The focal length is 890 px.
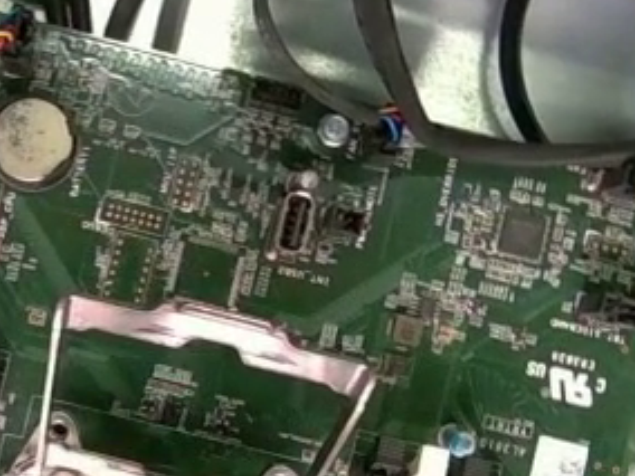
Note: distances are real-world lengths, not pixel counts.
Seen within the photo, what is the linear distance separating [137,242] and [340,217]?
49 millimetres

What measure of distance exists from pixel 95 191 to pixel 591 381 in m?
0.13

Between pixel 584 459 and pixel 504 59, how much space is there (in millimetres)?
102

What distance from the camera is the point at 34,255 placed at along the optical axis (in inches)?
8.17

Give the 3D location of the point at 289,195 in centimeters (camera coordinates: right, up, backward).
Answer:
(-0.7, 1.0, -20.8)

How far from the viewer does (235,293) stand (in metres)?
0.22

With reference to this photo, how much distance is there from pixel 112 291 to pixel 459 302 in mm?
85

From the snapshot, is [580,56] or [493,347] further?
[580,56]

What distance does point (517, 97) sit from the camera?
23.9 cm

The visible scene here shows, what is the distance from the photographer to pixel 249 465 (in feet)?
0.69

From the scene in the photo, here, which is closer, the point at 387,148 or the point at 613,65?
the point at 387,148

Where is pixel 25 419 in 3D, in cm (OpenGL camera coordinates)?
(-7.0, -4.3, -20.2)

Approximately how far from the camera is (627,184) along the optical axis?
0.23m

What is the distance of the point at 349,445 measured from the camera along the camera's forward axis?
21.5 cm

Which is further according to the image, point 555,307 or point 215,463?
point 555,307

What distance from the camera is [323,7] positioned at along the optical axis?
9.60 inches

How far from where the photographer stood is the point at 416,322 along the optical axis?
8.81 inches

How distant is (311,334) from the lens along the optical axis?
8.57 inches

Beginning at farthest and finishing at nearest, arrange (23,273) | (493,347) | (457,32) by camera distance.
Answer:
1. (457,32)
2. (493,347)
3. (23,273)

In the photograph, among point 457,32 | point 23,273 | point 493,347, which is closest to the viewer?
point 23,273

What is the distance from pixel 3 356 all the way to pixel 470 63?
0.14 m

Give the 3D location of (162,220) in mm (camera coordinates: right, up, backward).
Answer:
(-38, 4, -214)
